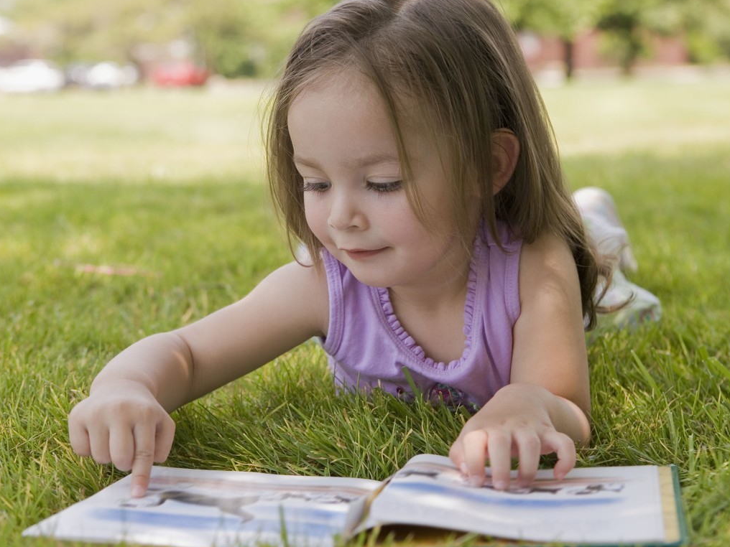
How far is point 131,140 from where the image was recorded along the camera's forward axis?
10784 millimetres

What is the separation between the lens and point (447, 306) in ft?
6.68

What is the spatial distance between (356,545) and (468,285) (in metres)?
0.81

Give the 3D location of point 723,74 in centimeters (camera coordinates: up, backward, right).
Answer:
(722, -3423, 1296)

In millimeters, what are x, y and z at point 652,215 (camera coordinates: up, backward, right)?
(272, -4444, 1354)

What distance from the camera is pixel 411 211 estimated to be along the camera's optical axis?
1.72 metres

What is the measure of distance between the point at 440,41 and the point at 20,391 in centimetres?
116

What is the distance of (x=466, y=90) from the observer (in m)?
1.79

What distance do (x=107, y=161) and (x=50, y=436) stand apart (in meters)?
6.35

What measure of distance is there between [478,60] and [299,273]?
2.05 feet

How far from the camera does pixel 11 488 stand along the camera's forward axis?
1.58 meters

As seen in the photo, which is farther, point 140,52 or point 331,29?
point 140,52

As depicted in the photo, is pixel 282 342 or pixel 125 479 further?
pixel 282 342

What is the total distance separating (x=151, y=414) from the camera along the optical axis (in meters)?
1.62

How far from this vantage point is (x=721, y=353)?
2.27 m

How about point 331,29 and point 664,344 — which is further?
point 664,344

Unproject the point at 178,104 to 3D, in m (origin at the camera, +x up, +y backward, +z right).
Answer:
(3.82, -20.98, -4.21)

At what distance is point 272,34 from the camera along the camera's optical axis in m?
35.8

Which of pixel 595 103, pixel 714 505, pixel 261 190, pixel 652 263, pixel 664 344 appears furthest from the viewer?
pixel 595 103

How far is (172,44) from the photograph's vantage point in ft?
181

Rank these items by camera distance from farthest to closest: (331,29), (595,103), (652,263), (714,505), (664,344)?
1. (595,103)
2. (652,263)
3. (664,344)
4. (331,29)
5. (714,505)

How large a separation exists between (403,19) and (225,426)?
35.0 inches

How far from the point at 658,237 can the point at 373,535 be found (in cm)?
288
